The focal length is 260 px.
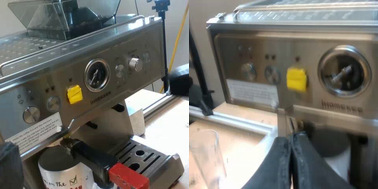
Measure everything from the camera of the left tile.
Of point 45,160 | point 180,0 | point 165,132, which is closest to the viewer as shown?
point 45,160

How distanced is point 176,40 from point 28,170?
1.288m

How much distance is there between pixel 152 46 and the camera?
1.366 feet

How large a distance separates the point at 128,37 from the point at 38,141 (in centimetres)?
19.3

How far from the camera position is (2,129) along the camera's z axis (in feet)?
0.884

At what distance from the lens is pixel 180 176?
0.524 meters

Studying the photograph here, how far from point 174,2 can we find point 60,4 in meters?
1.248

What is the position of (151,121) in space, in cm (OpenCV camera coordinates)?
(16.7, 7.9, 74.2)

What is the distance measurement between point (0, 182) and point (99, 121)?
40.9 centimetres

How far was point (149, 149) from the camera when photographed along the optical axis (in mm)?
537

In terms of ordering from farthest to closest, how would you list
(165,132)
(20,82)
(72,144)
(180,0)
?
(180,0) > (165,132) > (72,144) > (20,82)

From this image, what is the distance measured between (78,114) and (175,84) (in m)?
0.143

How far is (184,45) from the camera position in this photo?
4.883ft

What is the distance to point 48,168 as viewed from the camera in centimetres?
39.2

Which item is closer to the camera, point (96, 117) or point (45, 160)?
point (45, 160)

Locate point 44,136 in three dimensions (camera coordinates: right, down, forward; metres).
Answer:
(-0.059, 0.050, 0.306)

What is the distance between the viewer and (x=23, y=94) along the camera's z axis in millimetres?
277

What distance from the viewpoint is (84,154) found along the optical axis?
329 mm

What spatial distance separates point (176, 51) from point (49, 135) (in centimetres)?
138.5

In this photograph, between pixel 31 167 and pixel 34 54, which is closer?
pixel 34 54

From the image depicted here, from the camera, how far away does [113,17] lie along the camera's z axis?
1.457 ft

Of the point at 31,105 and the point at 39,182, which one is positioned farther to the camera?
the point at 39,182

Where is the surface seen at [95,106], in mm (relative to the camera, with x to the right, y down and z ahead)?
(2, 16, 355)
